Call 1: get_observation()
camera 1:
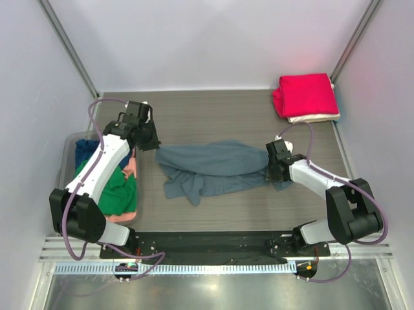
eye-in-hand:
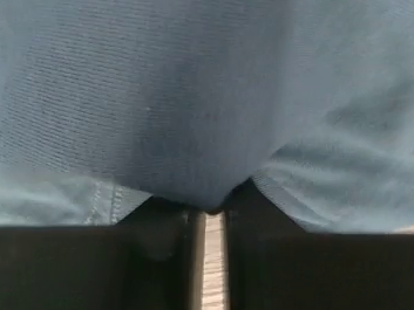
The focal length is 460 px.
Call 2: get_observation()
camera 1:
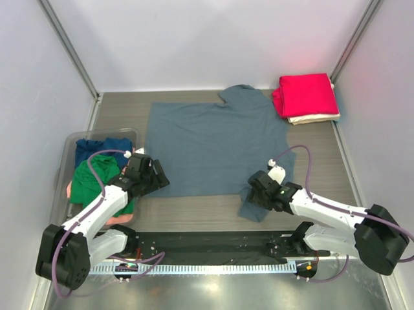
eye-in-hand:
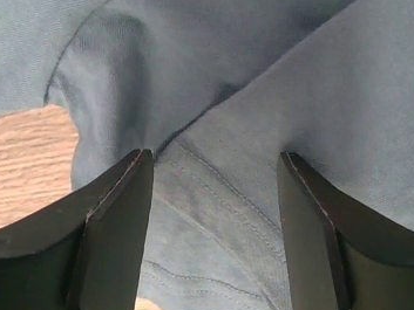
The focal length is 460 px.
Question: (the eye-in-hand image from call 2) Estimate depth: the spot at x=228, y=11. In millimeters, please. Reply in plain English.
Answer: 135 millimetres.

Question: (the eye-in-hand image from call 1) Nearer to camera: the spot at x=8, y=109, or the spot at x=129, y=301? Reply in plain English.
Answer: The spot at x=129, y=301, I think.

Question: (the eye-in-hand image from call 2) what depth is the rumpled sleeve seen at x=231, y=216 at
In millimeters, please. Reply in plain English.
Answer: Roughly 167 millimetres from the viewpoint.

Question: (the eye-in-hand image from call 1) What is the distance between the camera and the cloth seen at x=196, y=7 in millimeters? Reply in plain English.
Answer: I'd say 112 millimetres.

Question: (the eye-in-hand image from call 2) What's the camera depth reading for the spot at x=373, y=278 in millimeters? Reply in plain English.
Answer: About 62 millimetres from the camera.

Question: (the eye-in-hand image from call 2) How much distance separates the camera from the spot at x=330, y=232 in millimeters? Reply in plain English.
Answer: Estimated at 87 millimetres.

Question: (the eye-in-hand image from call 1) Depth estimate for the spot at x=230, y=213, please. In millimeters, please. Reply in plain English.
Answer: It's 98 millimetres away.

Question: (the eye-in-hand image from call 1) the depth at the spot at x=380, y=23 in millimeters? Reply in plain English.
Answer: About 117 millimetres.

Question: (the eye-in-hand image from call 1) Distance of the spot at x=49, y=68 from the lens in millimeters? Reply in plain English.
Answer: Approximately 117 millimetres.

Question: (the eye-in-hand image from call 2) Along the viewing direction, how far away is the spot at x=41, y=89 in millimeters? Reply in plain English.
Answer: 168 millimetres from the camera.

